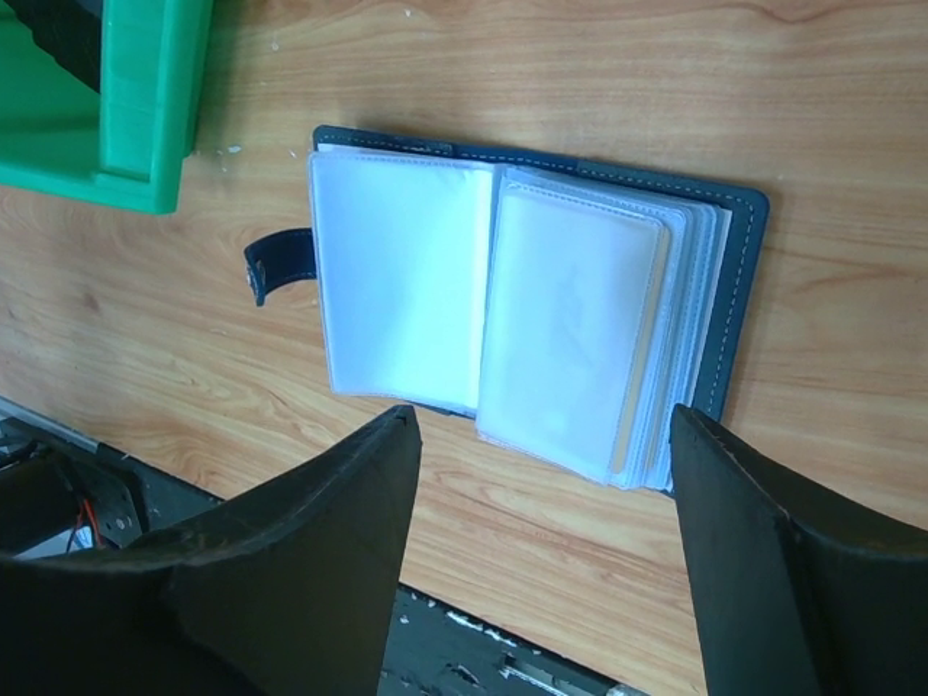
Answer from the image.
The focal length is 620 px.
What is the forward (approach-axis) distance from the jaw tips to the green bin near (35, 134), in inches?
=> 5.7
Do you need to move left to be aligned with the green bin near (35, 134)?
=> Yes
